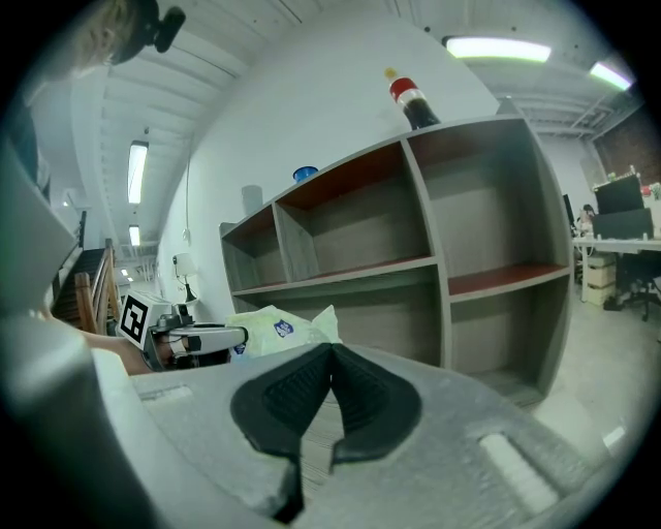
Question: Is it pixel column 432, row 243 or pixel column 274, row 277 that's farther from the camera?
Answer: That would be pixel column 274, row 277.

Question: Is it pixel column 453, row 329 or pixel column 216, row 204 that's farther from the camera?
Answer: That would be pixel column 216, row 204.

Question: Is it pixel column 206, row 358 or pixel column 359, row 205 that's farther from the camera?
Answer: That would be pixel column 359, row 205.

Question: What is the distance between the camera and pixel column 460, row 344?
Answer: The camera is 298 mm from pixel column 460, row 344.

Question: What is the true 3D distance from pixel column 274, row 277 to pixel column 359, row 205?
Answer: The distance is about 396 mm.

